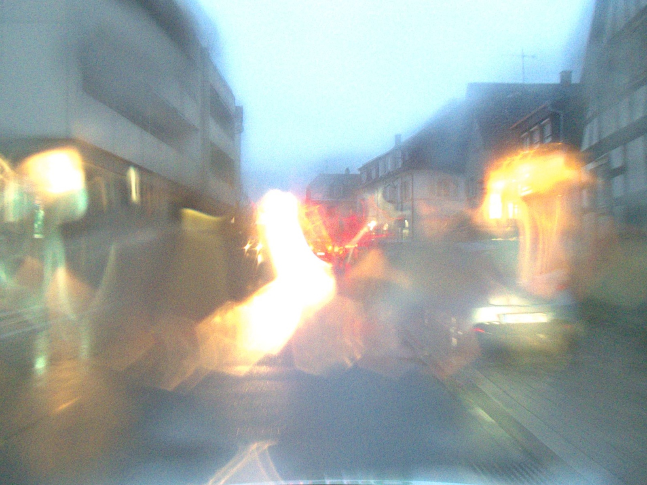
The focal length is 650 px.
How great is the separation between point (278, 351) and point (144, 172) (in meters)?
16.3

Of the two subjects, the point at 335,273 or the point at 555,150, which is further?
the point at 335,273

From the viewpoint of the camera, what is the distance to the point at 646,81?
13800mm

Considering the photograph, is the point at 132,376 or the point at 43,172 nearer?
the point at 132,376

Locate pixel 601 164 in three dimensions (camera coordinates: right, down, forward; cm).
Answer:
(719, -193, 1687)

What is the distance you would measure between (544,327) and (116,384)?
17.2 feet

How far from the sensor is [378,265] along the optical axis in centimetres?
2415

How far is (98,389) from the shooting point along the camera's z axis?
268 inches

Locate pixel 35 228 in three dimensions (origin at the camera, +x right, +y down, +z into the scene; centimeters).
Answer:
(-824, -38, 1871)

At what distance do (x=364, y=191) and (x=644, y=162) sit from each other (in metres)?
60.9

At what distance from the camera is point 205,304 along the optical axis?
27.3 m

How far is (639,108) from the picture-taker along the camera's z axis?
14.3m

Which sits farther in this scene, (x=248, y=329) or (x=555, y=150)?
(x=555, y=150)

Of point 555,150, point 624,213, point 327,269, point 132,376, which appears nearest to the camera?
point 132,376

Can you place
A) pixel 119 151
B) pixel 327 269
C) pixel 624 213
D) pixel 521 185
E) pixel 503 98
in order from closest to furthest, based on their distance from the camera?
pixel 624 213 → pixel 119 151 → pixel 521 185 → pixel 503 98 → pixel 327 269

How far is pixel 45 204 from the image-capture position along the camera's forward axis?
20.1 metres

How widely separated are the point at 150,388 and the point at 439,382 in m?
3.15

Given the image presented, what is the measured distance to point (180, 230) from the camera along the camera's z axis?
3620 cm

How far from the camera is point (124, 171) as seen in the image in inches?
851

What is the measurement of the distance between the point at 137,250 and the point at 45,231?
8.65 meters

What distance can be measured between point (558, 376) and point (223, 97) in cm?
3500

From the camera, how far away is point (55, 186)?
18018 millimetres

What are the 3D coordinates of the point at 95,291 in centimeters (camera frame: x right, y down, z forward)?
(-650, 132, 1865)
